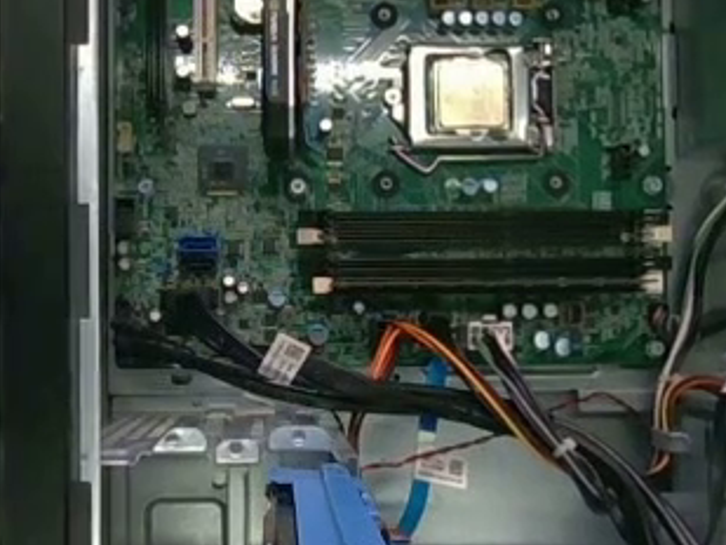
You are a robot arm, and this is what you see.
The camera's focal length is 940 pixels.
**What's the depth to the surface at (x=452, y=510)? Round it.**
43 cm

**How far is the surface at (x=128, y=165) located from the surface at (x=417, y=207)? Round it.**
13 cm

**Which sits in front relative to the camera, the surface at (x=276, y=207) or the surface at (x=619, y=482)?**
the surface at (x=619, y=482)

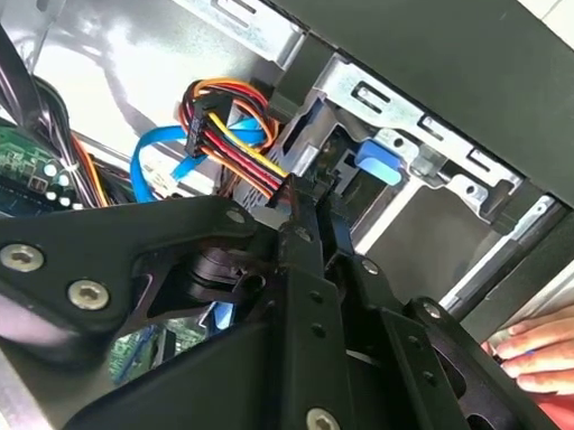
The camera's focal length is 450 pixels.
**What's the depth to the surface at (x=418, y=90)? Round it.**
13 cm

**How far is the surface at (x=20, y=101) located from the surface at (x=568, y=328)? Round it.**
44 cm

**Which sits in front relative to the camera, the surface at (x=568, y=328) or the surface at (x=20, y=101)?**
the surface at (x=20, y=101)

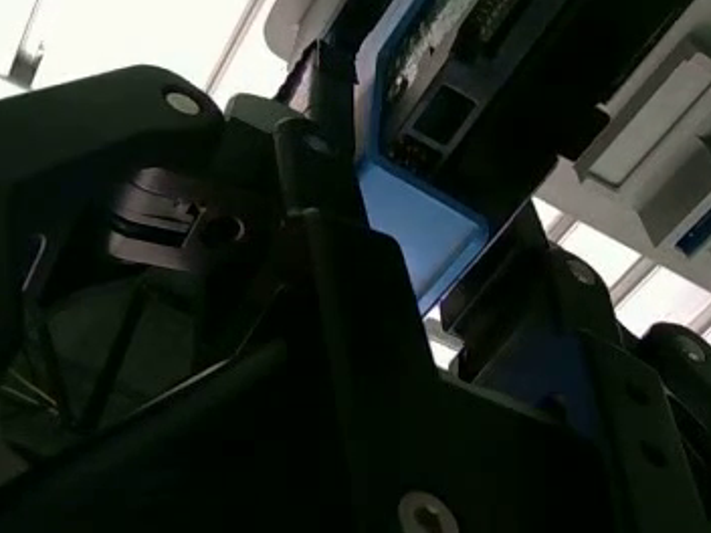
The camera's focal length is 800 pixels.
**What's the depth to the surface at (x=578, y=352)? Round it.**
10 cm

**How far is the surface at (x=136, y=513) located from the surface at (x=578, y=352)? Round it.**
6 cm

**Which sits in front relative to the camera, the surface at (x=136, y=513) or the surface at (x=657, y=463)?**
the surface at (x=136, y=513)

